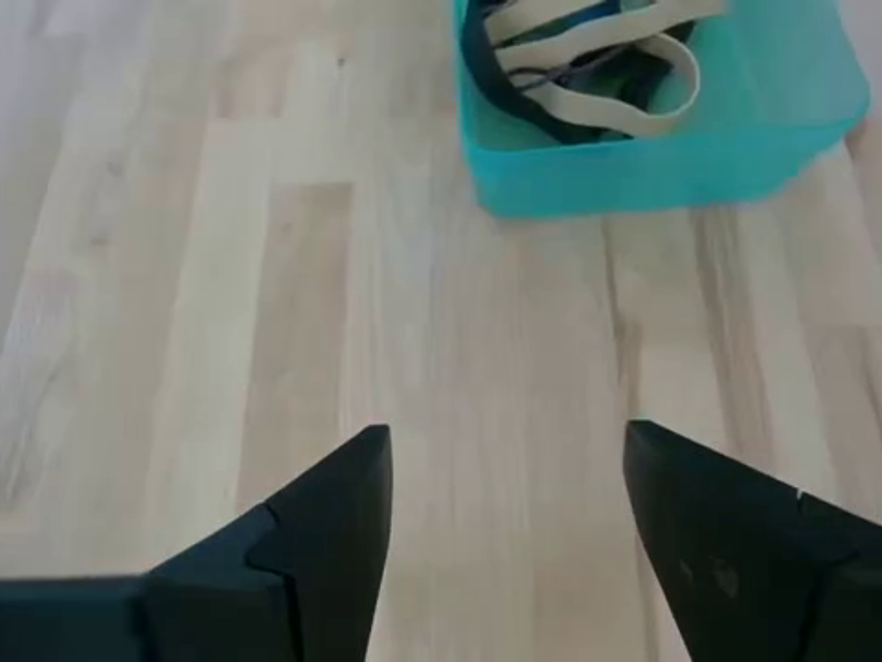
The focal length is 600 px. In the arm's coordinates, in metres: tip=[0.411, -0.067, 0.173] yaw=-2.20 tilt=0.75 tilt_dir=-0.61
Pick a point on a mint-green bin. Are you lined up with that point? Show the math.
Mint-green bin: pixel (781, 103)
Spot straight below the gripper: (484, 530)
Gap right in the image ≈ 0.171 m
Gap up in the image ≈ 0.222 m
Image right, in the arm's axes = (cos(yaw), sin(yaw)) = (cos(-2.20), sin(-2.20)) = (-0.589, -0.808)
Image up, in the arm's axes = (-sin(yaw), cos(yaw)) = (0.808, -0.589)
Move = gap right × image right + gap up × image up = 0.171 × (-0.589, -0.808) + 0.222 × (0.808, -0.589) = (0.079, -0.269) m
Goal = tip + move = (0.411, -0.067) + (0.079, -0.269) = (0.490, -0.336) m
Length of the move = √(0.079² + (-0.269)²) = 0.280 m
Lined up (within 0.02 m)? 0.280 ≥ 0.02, so no
